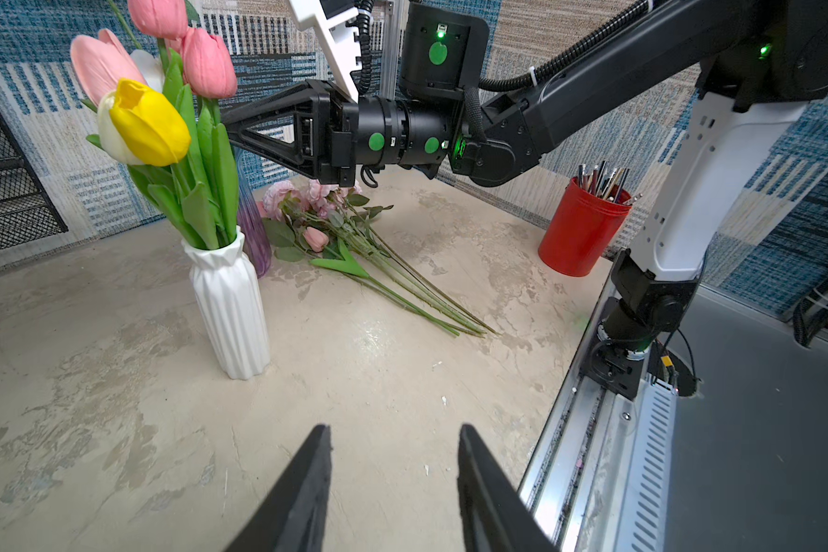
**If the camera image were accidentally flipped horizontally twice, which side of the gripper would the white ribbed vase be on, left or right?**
left

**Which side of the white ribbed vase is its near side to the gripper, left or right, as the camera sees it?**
right

